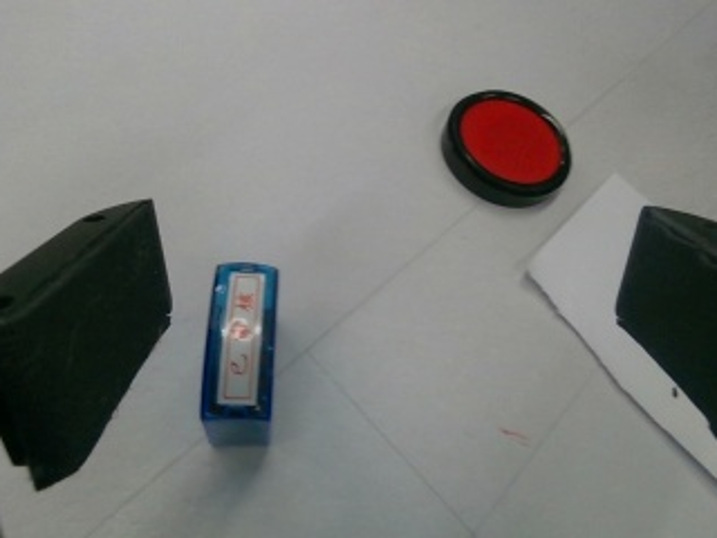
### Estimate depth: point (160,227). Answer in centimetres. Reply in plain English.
Seen from the camera, point (160,227) lies at a depth of 20.6 cm.

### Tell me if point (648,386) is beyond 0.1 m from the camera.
yep

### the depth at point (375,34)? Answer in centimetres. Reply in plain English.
Relative to the camera, point (375,34) sits at a depth of 28.6 cm.

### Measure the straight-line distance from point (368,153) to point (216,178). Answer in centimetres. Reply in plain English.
From point (368,153) to point (216,178) it is 7.5 cm.

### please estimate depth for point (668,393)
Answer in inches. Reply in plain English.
Point (668,393) is at a depth of 8.5 in.

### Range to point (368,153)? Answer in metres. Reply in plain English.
Measured from the camera, point (368,153) is 0.245 m away.

